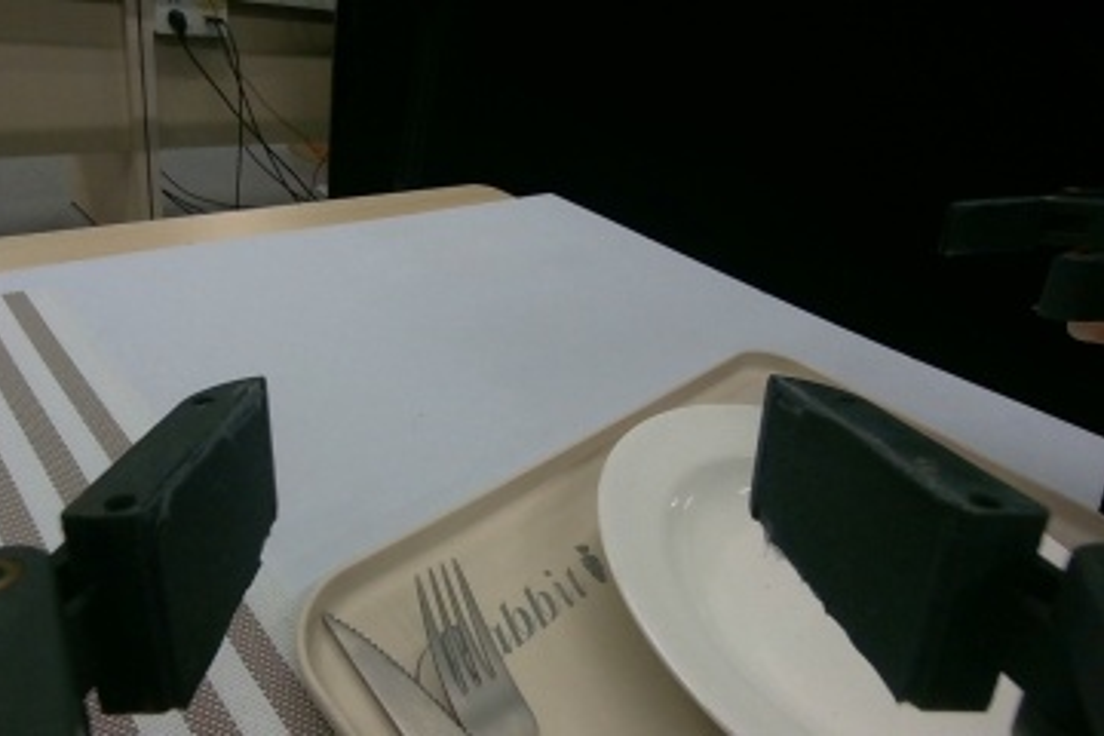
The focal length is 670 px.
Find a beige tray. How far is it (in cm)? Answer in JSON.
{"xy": [599, 688], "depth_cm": 22.7}
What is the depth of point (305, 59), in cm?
175.1
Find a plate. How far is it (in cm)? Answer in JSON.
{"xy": [749, 642], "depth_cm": 25.5}
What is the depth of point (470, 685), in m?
0.22
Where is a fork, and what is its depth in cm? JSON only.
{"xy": [489, 700], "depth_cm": 21.6}
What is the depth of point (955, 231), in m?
0.32
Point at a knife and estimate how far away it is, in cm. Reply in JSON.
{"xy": [384, 682], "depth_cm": 21.2}
